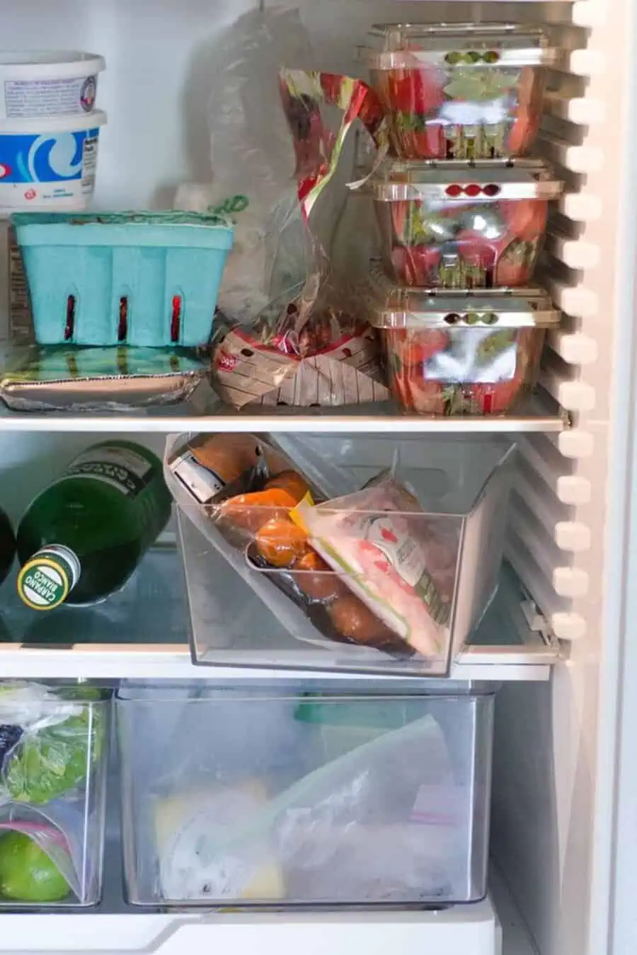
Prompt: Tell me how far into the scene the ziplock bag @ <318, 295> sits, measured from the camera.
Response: Around 130.0 cm.

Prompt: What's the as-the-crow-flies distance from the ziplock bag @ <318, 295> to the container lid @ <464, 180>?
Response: They're about 14.6 cm apart.

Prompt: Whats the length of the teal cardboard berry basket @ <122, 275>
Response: It comes to about 12.5 cm.

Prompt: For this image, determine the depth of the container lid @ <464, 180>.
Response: That's 120.5 cm.

